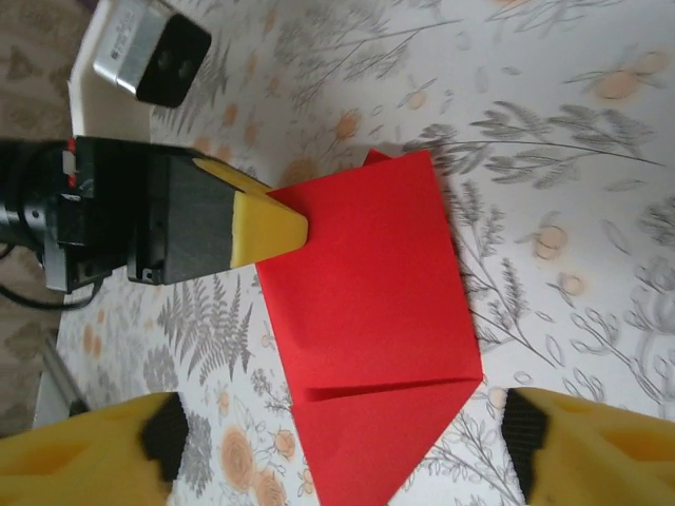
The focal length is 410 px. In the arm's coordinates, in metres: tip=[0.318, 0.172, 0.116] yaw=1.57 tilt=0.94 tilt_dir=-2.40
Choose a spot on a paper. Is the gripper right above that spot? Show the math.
Paper: pixel (369, 311)
Where the gripper would land: (514, 372)
Offset right in the image ≈ -0.058 m
Offset up in the image ≈ 0.027 m
Image right, in the arm's axes = (cos(yaw), sin(yaw)) = (cos(1.57), sin(1.57)) = (0.001, 1.000)
Image up, in the arm's axes = (-sin(yaw), cos(yaw)) = (-1.000, 0.001)
Move = offset right × image right + offset up × image up = -0.058 × (0.001, 1.000) + 0.027 × (-1.000, 0.001) = (-0.027, -0.058) m
New position = tip + move = (0.318, 0.172) + (-0.027, -0.058) = (0.291, 0.114) m
Length of the move = √((-0.027)² + (-0.058)²) = 0.064 m
Lined up (within 0.02 m)? 0.064 ≥ 0.02, so no
